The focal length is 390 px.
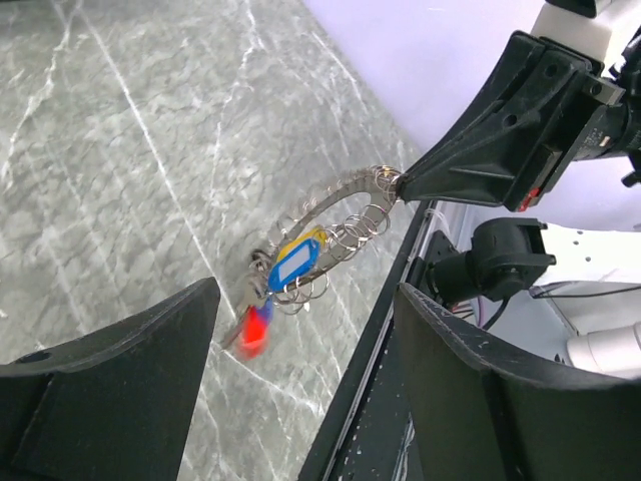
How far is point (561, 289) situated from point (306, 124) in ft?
1.98

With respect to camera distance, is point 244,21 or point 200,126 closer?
point 200,126

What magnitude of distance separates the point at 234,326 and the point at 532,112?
26.5cm

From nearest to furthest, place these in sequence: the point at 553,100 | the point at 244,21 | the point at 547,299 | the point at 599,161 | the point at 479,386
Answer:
the point at 479,386, the point at 553,100, the point at 244,21, the point at 599,161, the point at 547,299

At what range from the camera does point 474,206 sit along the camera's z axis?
0.76 meters

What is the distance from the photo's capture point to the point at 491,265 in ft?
1.47

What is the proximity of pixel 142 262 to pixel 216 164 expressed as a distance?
12.9cm

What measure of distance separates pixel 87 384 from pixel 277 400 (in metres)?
0.28

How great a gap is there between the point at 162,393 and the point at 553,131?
10.18 inches

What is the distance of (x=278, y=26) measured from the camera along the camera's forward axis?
0.55m

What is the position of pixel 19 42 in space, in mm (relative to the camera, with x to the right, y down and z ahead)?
(-232, -155, 300)

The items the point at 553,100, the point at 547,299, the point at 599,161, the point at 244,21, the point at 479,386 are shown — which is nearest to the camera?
the point at 479,386

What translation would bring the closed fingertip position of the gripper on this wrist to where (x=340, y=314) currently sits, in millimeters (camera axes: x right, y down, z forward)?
(28, 57, 266)

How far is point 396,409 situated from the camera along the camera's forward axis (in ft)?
1.36

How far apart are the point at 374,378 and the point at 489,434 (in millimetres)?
366

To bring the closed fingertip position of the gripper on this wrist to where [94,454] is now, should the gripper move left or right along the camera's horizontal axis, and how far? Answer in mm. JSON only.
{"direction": "left", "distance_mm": 36}

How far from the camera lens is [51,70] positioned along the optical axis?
30.9cm

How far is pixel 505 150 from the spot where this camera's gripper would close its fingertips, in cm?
18.5

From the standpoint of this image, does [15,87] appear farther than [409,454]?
No

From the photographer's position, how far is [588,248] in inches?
17.32

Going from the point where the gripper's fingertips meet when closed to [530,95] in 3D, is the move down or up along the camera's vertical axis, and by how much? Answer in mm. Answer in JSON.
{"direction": "up", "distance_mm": 105}

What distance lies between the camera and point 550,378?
0.206ft

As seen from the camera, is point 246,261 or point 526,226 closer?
point 246,261

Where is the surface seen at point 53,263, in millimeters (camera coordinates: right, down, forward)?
(-177, 13, 259)

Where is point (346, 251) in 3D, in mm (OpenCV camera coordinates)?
(18, 5, 259)

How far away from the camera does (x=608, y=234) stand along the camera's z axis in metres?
0.45

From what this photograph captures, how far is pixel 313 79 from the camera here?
0.56 meters
